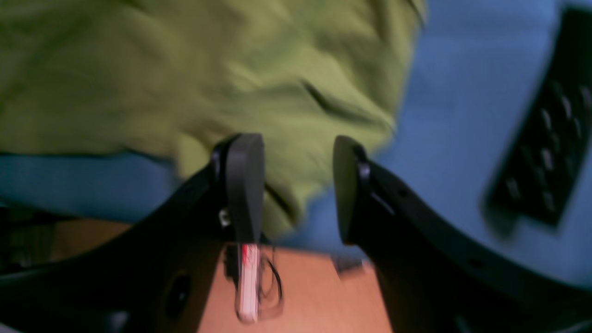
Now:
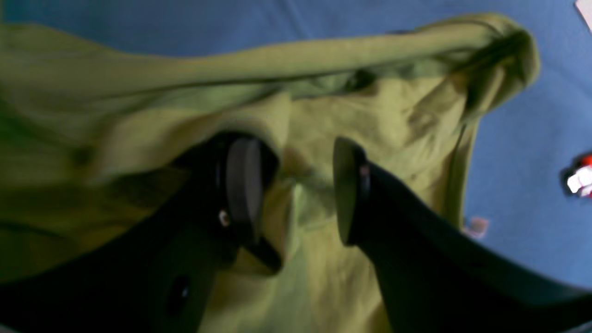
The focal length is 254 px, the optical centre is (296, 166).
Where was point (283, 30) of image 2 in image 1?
out of view
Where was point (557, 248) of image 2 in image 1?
out of view
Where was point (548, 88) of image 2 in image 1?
out of view
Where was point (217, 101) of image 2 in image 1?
out of view
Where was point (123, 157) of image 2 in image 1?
out of view
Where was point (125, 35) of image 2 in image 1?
out of view
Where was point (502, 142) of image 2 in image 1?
out of view
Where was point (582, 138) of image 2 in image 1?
out of view
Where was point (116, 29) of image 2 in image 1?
out of view
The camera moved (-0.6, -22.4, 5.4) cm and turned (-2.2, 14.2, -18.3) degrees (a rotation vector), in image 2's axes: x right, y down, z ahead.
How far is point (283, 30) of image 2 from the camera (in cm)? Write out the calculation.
In image 1: out of view, so can't triangulate
Depth by eye ≈ 16.9 cm
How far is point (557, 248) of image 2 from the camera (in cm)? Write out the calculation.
In image 1: out of view, so can't triangulate
Depth by eye ≈ 16.8 cm
